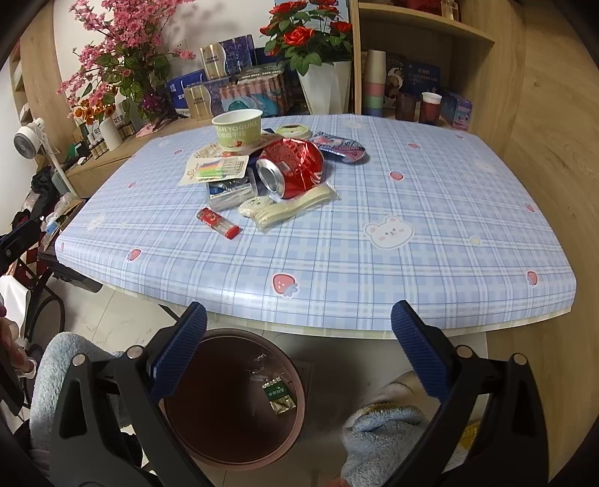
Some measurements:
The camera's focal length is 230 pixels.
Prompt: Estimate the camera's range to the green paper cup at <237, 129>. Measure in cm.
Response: 32.3 cm

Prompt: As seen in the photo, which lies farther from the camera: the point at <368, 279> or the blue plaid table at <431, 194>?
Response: The blue plaid table at <431, 194>

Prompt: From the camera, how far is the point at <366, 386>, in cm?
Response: 55.9 cm

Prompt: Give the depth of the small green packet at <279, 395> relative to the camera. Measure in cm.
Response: 48.9 cm

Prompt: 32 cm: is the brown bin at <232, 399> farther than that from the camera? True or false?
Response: True

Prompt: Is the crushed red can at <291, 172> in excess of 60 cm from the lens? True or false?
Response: False

